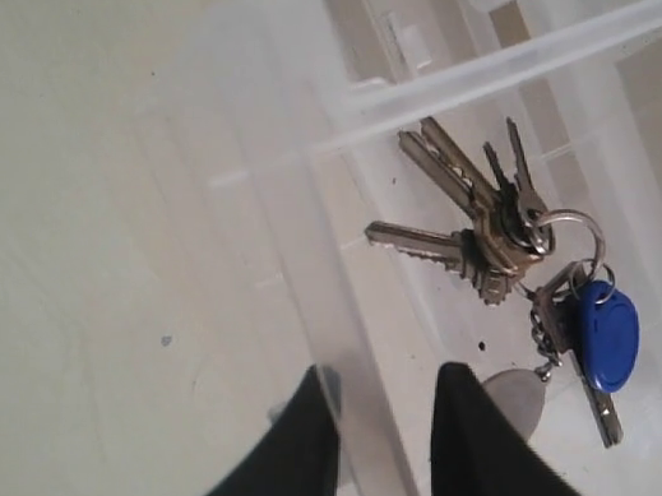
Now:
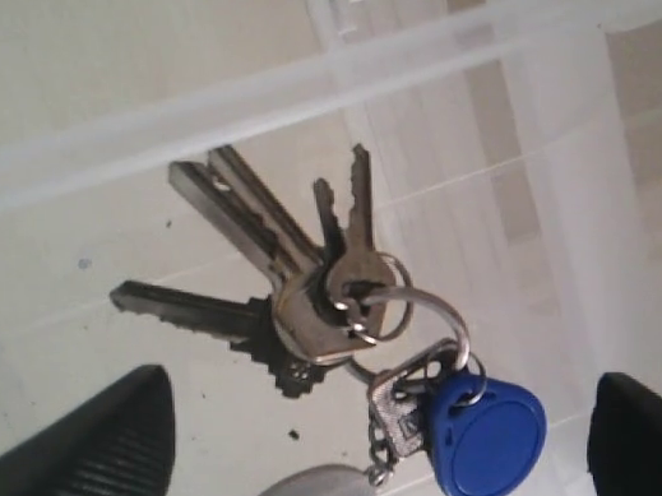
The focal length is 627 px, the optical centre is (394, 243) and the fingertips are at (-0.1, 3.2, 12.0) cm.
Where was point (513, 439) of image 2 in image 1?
[624, 336]
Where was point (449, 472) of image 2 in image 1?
[596, 357]
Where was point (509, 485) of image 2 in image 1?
[624, 376]
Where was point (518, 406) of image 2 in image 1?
[625, 308]
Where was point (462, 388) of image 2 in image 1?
[599, 289]
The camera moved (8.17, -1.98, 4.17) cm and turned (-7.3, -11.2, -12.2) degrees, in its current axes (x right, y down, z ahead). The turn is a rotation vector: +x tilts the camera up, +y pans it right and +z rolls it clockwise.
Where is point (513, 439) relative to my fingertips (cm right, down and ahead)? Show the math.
Same point in image 1: (624, 336)
Lens distortion: small
With the camera's turn undone = (624, 336) rotated by (7.3, 11.2, 12.2) degrees = (750, 324)
Shift in x = 750 - 513 = 237 px
Pixels from centre = 750 - 394 = 356 px
Depth = (focal length × move right - pixels from centre × move ahead) / shift = (627 × 8.17 - 356 × 4.17) / 237 = (5122.59 - 1484.52) / 237 = 3638.07 / 237 = 15.4 cm
Right of the camera = (x - centre x) × depth / focal length = (513 - 394) × 15.4 / 627 = 2.9 cm
Down from the camera = (y - centre y) × depth / focal length = (439 - 243) × 15.4 / 627 = 4.8 cm
From the fingertips = (right, down, depth) - fingertips = (2.9, 4.8, 15.4) - (-0.1, 3.2, 12.0) = (3.0, 1.6, 3.4) cm
Would closing now pinch that exact spot? no
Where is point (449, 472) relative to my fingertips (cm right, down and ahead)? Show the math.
Same point in image 1: (596, 357)
Lens distortion: small
With the camera's turn undone = (596, 357) rotated by (7.3, 11.2, 12.2) degrees = (713, 338)
Shift in x = 713 - 449 = 264 px
Pixels from centre = 713 - 394 = 319 px
Depth = (focal length × move right - pixels from centre × move ahead) / shift = (627 × 8.17 - 319 × 4.17) / 264 = (5122.59 - 1330.23) / 264 = 3792.36 / 264 = 14.4 cm
Right of the camera = (x - centre x) × depth / focal length = (449 - 394) × 14.4 / 627 = 1.3 cm
Down from the camera = (y - centre y) × depth / focal length = (472 - 243) × 14.4 / 627 = 5.3 cm
From the fingertips = (right, down, depth) - fingertips = (1.3, 5.3, 14.4) - (-0.1, 3.2, 12.0) = (1.4, 2.1, 2.4) cm
Would closing now pinch that exact spot? no
